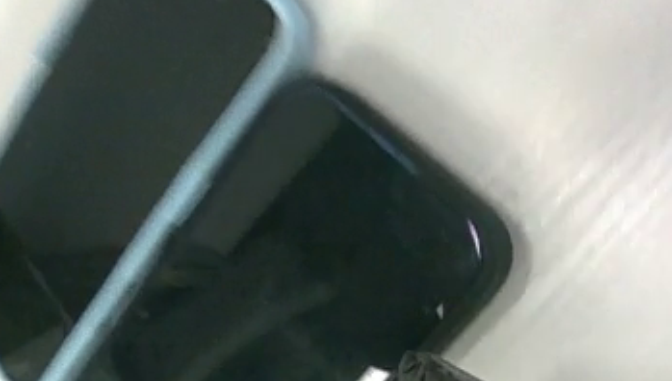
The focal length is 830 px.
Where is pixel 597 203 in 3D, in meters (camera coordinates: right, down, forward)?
(0.054, 0.003, 0.190)

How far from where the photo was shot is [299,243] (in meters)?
0.211

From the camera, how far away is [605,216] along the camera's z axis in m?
0.189

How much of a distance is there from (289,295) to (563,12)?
88 mm

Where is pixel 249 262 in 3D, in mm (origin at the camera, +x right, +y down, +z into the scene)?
(-23, 19, 217)

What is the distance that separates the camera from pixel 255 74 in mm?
220

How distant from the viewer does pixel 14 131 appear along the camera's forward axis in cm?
26.0

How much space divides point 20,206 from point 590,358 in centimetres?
17.2

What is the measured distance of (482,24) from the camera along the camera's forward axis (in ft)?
0.673

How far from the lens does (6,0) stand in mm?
282

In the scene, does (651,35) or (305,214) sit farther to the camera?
(305,214)

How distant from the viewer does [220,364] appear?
21.8 cm

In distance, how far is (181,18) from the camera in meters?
0.232

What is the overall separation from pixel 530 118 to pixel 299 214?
0.057 m

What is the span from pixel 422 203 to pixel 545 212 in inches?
1.03

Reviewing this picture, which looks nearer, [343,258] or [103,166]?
[343,258]

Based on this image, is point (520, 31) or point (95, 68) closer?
point (520, 31)

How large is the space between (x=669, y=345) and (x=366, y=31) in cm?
10.0

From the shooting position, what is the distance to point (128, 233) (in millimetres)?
235

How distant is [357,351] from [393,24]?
0.263ft

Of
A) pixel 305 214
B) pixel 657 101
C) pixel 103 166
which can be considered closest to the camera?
pixel 657 101

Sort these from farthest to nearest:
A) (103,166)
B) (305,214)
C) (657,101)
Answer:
(103,166)
(305,214)
(657,101)

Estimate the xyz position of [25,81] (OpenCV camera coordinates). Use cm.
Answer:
(-10.5, -3.8, 27.4)
